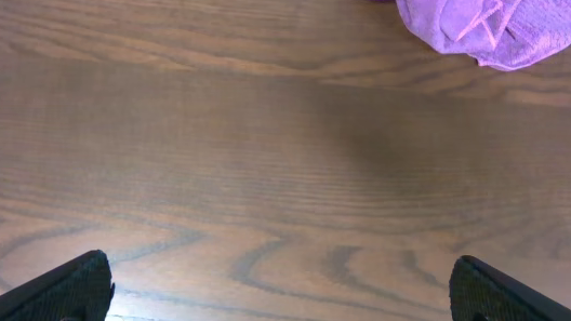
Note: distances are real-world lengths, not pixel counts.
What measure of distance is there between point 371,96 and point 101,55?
1.013ft

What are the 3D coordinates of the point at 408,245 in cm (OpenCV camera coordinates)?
(12.6, 8.8, 36.6)

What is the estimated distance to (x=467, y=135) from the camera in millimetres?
405

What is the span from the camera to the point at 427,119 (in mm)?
405

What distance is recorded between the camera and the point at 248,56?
40.1cm

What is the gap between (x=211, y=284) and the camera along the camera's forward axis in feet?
1.11

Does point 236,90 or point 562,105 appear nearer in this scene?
point 236,90

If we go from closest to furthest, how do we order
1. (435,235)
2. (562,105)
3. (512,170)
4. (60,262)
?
(60,262), (435,235), (512,170), (562,105)

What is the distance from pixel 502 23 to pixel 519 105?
99 millimetres

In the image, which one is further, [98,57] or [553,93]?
[553,93]

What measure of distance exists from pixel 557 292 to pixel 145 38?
523 millimetres

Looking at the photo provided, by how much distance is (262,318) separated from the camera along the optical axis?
1.098ft

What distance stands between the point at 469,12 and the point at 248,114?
0.28m

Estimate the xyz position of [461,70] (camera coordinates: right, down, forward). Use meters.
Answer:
(0.213, -0.109, 0.426)

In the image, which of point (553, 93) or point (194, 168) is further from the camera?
point (553, 93)

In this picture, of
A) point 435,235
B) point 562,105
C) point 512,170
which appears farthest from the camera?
point 562,105

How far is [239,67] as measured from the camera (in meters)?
0.40

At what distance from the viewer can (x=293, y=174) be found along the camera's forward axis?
0.37m

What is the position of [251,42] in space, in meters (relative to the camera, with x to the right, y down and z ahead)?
(-0.040, -0.138, 0.406)

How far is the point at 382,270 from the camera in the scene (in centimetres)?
35.7

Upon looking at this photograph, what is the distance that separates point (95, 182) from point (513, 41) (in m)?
0.50

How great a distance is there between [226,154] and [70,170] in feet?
0.52

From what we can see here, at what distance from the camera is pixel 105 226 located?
34.0 cm
